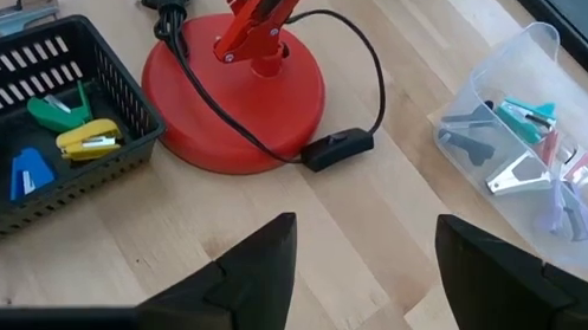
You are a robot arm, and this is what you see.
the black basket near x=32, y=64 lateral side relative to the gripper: Left.
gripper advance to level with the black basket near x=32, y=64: 18 cm.
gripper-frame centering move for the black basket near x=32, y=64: Left: 22 cm and up: 3 cm.
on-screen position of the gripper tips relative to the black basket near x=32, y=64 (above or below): Below.
